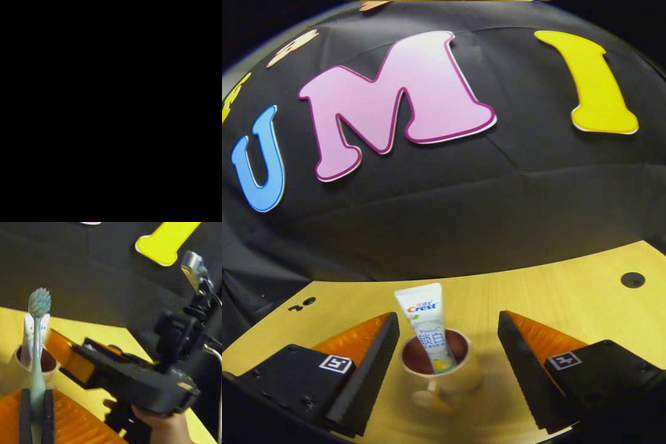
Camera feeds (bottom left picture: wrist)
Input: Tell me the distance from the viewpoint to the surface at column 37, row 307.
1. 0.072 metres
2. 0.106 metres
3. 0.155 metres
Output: 3
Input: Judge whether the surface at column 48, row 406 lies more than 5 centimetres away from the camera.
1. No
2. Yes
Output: 2
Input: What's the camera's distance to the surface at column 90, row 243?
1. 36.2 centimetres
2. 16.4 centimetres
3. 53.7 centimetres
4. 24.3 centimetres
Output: 3
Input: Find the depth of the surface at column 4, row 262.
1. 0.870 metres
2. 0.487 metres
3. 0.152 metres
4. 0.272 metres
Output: 2
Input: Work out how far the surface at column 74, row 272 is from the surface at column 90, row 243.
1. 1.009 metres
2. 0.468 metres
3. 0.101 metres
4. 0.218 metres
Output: 3
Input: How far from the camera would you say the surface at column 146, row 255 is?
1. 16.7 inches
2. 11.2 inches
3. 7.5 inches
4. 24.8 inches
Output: 4
